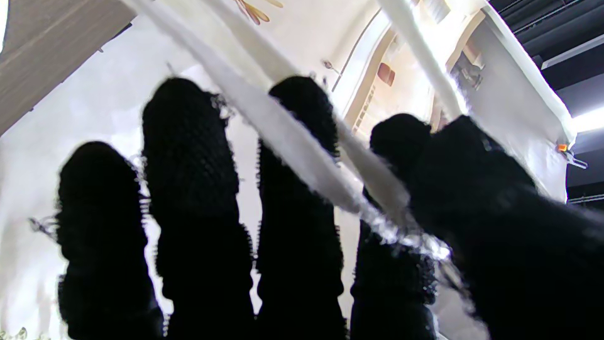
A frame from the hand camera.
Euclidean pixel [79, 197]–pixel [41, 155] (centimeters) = 37.8
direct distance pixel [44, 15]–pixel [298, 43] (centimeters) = 43.4
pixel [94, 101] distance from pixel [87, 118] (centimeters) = 2.5
